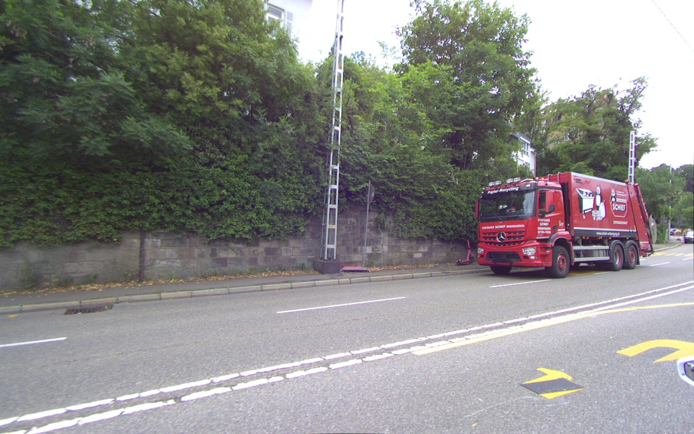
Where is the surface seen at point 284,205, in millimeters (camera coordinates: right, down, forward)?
(-2066, -417, 11225)

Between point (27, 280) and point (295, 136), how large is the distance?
7557mm

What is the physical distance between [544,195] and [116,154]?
12603 mm

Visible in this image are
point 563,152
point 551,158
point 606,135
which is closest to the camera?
point 606,135

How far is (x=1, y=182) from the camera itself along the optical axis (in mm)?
7913

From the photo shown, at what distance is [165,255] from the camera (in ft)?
31.9

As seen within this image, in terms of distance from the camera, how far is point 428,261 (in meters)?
14.9

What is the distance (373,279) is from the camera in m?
11.2

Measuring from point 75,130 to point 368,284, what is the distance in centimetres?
796

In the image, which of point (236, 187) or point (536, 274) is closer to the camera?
point (236, 187)

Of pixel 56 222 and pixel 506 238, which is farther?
pixel 506 238

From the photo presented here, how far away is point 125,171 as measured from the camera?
898 centimetres

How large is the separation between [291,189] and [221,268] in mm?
3112

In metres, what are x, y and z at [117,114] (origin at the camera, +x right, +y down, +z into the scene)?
(-5.63, -2.44, 8.63)

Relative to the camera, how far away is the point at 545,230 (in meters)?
11.8

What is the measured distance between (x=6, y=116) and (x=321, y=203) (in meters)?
7.96

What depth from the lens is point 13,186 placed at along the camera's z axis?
26.3ft

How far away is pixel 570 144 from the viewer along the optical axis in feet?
149

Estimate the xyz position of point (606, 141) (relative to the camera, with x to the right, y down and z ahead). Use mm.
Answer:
(30881, -9058, 42760)

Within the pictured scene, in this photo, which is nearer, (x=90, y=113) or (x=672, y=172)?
(x=90, y=113)

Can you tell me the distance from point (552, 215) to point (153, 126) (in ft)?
40.2

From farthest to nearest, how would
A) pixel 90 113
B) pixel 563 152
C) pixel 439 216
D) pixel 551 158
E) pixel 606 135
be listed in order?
1. pixel 551 158
2. pixel 563 152
3. pixel 606 135
4. pixel 439 216
5. pixel 90 113

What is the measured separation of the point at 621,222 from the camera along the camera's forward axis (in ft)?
48.4
